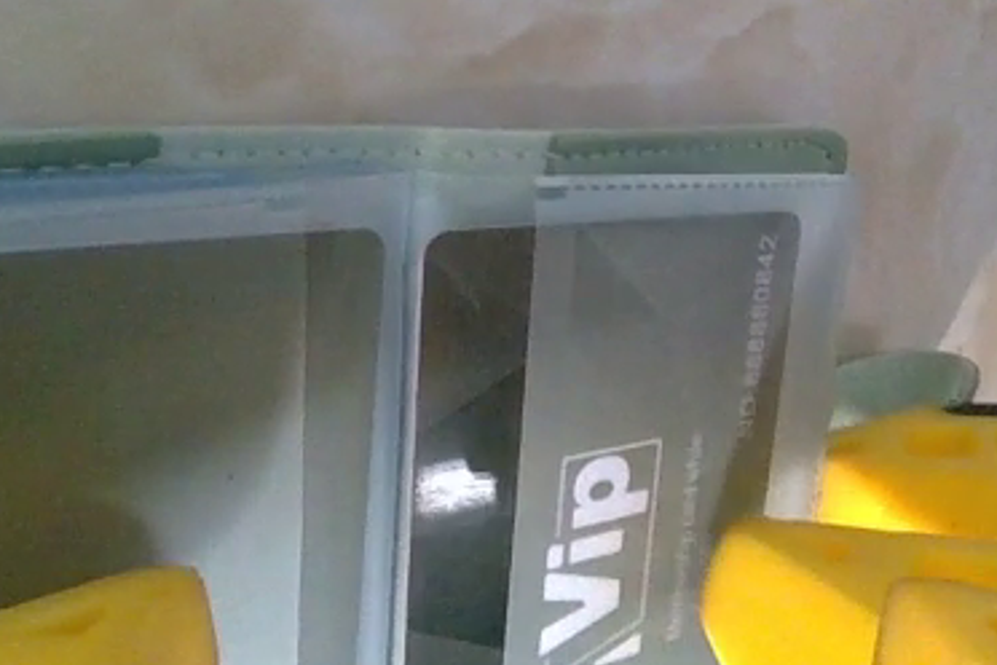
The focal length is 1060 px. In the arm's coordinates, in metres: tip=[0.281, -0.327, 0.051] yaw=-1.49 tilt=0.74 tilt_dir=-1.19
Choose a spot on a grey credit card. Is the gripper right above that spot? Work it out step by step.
Grey credit card: at (599, 360)
Where the gripper would land: (397, 524)
Error right in the image ≈ 0.026 m
Error up in the image ≈ 0.013 m
Image right, in the arm's axes = (cos(yaw), sin(yaw)) = (cos(-1.49), sin(-1.49)) = (0.081, -0.997)
Image up, in the arm's axes = (-sin(yaw), cos(yaw)) = (0.997, 0.081)
Move = error right × image right + error up × image up = 0.026 × (0.081, -0.997) + 0.013 × (0.997, 0.081) = (0.015, -0.025) m
Target = tip + move = (0.281, -0.327) + (0.015, -0.025) = (0.296, -0.352) m
Length of the move = √(0.015² + (-0.025)²) = 0.029 m
Lined up (within 0.02 m)? 0.029 ≥ 0.02, so no
